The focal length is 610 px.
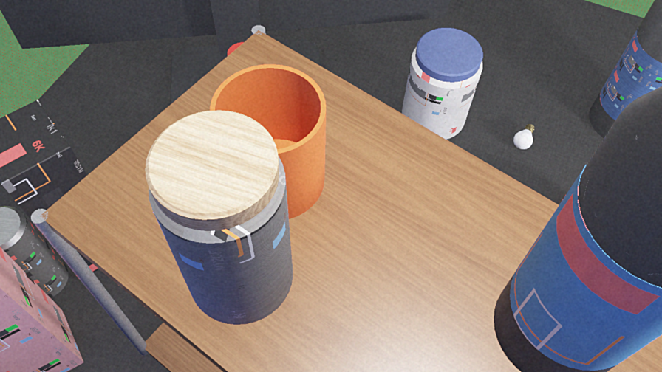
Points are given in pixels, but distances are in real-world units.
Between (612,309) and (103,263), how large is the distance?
308mm

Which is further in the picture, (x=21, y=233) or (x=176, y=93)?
(x=176, y=93)

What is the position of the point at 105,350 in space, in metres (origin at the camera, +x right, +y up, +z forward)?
(-0.252, -0.184, 0.685)

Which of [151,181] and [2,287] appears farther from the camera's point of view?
[2,287]

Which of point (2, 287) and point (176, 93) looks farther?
point (176, 93)

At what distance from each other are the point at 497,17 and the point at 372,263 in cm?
69.6

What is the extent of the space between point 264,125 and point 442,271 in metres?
0.163

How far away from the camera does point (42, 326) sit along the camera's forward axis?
1.889ft

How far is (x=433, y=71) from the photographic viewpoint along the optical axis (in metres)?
0.741

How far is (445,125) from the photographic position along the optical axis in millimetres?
813

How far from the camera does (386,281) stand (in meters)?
0.405

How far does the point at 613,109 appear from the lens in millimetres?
815

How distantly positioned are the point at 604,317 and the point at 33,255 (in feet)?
1.862

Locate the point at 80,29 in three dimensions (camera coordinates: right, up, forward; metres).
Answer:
(-0.308, 0.193, 0.755)

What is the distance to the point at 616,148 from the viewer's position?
0.764ft

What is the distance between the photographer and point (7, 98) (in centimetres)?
188.8

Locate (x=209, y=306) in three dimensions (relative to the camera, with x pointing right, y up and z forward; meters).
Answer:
(-0.072, -0.072, 0.364)

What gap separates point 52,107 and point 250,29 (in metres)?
0.324

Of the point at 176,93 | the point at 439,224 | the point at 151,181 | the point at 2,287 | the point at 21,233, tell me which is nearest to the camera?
the point at 151,181

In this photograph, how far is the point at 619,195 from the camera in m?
0.231

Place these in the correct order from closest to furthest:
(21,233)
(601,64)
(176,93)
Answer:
(21,233)
(176,93)
(601,64)

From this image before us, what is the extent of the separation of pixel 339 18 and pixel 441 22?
24.6 cm

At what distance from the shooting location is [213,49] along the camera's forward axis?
917 mm
